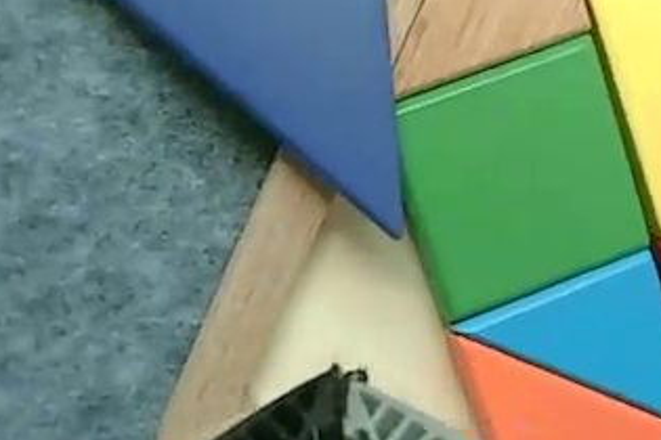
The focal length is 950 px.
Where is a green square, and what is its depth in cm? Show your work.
Location: (519, 177)
Opposite edges: (409, 218), (622, 141)
Size in pixels = √((622 - 409)² + (218 - 141)²) = 226 px
Actual size ≈ 3.5 cm
Distance = focal length × actual size / size in pixels = 950 × 3.5 / 226 = 14.7 cm
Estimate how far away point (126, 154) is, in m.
0.144
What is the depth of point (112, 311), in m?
0.149
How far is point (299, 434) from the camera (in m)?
0.120
